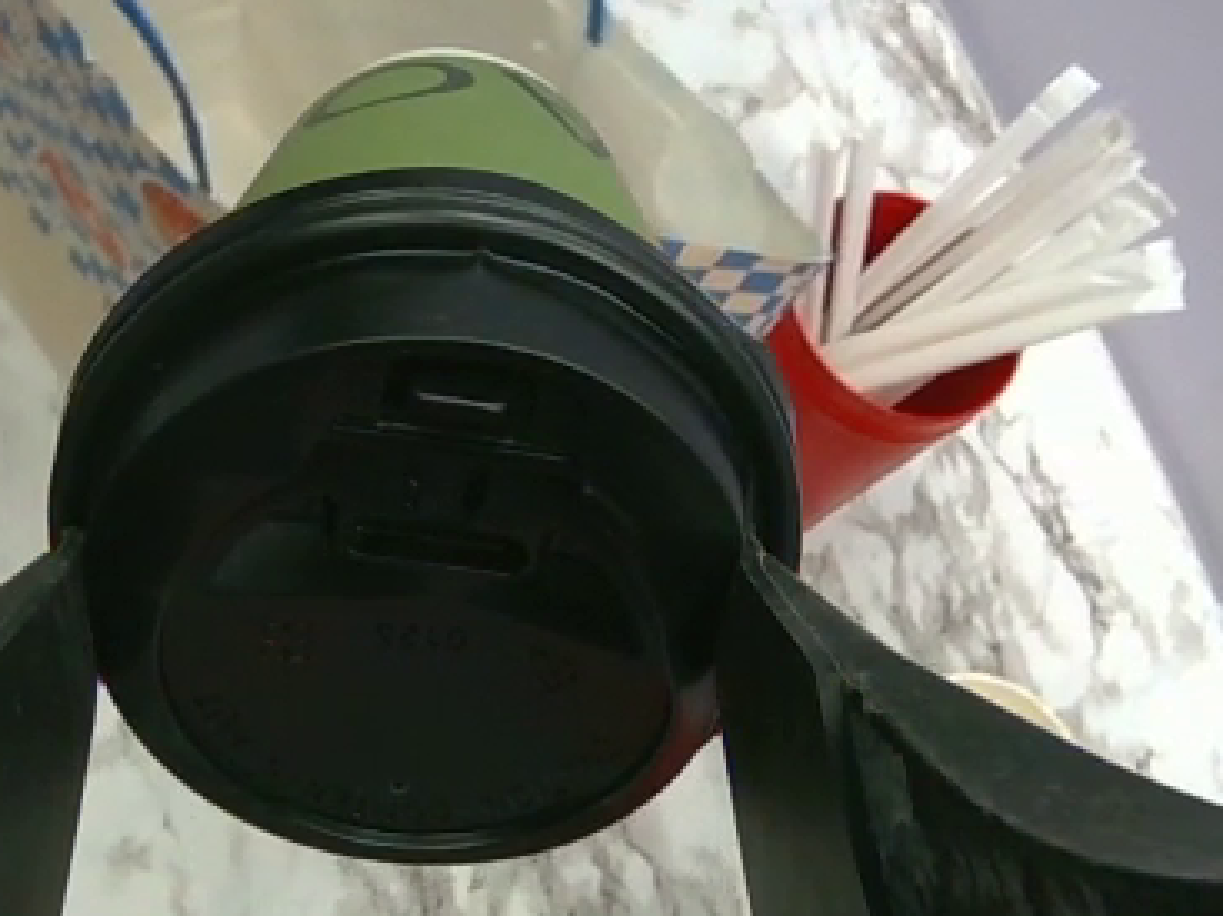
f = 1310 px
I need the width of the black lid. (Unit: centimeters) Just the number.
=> 7.5
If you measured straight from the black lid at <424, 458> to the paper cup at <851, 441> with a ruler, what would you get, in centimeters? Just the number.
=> 43.0
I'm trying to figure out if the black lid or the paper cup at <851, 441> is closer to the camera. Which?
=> black lid
